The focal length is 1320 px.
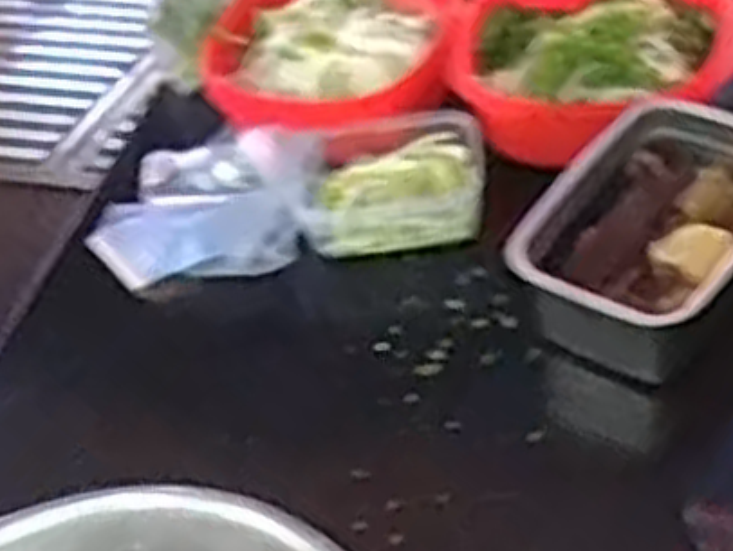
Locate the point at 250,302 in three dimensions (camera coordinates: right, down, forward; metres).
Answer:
(-0.092, 0.022, 1.053)

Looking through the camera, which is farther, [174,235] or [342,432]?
[174,235]

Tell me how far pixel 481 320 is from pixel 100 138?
1.43m

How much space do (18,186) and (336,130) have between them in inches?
50.73

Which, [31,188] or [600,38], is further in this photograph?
[31,188]

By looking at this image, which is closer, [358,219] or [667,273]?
[667,273]

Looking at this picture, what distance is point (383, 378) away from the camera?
0.97 m

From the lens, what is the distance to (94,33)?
2.50 m

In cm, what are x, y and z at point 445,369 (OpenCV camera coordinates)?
(5.8, 7.0, 97.7)

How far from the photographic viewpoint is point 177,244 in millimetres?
1079

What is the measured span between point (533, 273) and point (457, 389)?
11.7 cm

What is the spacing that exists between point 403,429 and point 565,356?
0.13m

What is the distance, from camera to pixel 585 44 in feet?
3.38

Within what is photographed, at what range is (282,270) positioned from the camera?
3.586 ft

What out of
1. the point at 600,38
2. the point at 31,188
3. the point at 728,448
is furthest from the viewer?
the point at 31,188

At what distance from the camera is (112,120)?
91.17 inches

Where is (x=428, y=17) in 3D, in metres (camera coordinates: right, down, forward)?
(0.054, -0.218, 1.154)

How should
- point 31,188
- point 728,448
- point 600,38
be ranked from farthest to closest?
point 31,188, point 600,38, point 728,448

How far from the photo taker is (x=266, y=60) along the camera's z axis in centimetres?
112.6

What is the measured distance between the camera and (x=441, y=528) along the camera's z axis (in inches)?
35.19

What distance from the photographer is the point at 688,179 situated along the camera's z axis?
0.99m

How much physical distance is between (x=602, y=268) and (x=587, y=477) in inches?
5.94

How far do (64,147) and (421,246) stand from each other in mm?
1387
